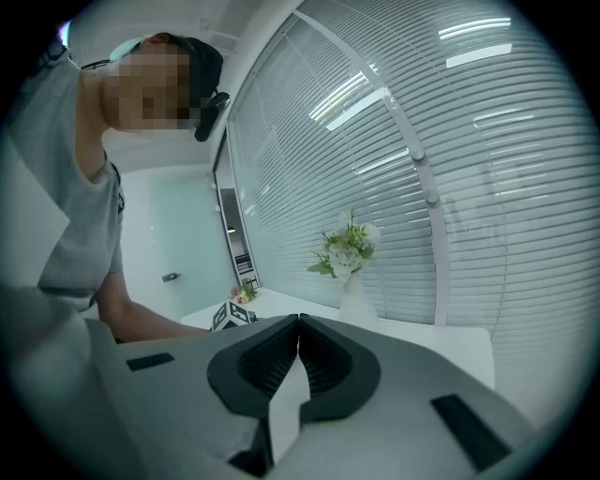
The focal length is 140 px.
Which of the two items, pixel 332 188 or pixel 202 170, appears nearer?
pixel 332 188

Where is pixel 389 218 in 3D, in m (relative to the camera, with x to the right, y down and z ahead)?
(0.240, -0.056, 0.345)

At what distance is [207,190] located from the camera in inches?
66.93

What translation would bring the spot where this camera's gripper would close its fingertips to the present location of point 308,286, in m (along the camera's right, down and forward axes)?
(0.045, 0.167, 0.539)

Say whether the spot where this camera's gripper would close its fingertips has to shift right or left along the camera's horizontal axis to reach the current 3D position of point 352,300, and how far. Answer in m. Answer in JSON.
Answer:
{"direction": "right", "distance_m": 0.126}

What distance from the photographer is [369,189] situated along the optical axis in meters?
0.370

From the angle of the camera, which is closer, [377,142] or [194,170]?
[377,142]

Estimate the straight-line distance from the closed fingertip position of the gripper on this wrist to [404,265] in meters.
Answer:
0.370

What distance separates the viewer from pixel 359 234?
218 millimetres

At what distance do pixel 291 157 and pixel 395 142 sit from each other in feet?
1.389

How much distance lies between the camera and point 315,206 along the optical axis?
0.533 meters

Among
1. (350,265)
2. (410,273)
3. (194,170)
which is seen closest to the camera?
(350,265)

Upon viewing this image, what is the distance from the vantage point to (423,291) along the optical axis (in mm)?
297

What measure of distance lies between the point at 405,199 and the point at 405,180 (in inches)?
1.86

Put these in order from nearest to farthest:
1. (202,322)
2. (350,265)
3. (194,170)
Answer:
(350,265)
(202,322)
(194,170)

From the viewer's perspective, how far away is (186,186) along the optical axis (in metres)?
1.528

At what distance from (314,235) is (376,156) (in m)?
0.355

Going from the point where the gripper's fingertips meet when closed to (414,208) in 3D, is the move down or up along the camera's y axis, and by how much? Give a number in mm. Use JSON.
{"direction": "up", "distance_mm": 130}

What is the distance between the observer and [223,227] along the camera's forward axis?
1771mm

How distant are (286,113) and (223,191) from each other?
1.710m

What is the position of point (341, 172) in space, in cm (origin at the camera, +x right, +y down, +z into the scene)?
(13.1, -21.4, 42.0)

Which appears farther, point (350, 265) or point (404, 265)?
point (404, 265)

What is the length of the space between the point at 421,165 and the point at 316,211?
36.8 centimetres

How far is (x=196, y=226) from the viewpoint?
156.0 centimetres

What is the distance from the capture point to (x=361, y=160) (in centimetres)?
36.4

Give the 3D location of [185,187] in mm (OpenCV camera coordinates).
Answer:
(-1546, -705, 1518)

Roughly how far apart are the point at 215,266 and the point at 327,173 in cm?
176.6
